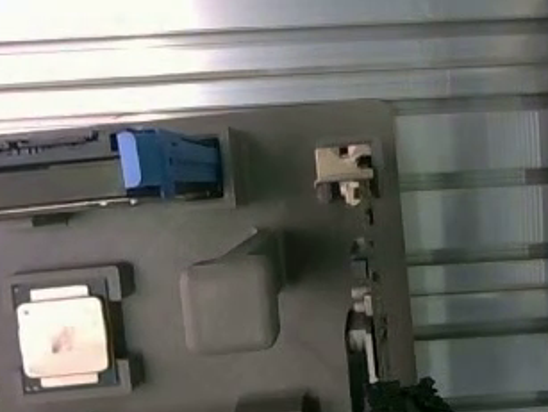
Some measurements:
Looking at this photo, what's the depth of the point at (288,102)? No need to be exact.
The depth is 369 mm.
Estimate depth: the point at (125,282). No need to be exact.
Looks like 367 mm.
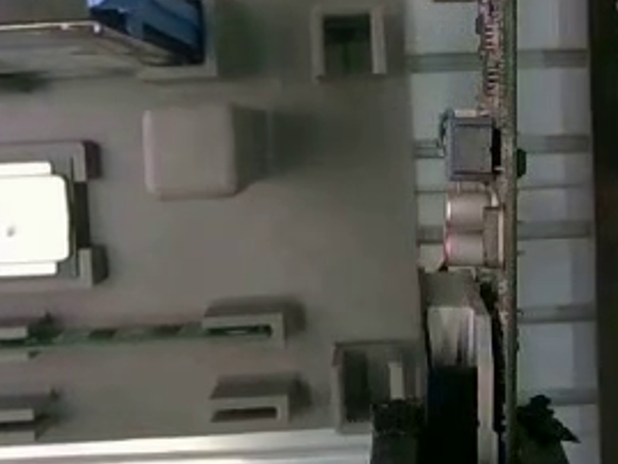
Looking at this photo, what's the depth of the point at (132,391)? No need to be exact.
The depth is 432 mm.
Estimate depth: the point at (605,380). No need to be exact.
Looks like 404 mm.
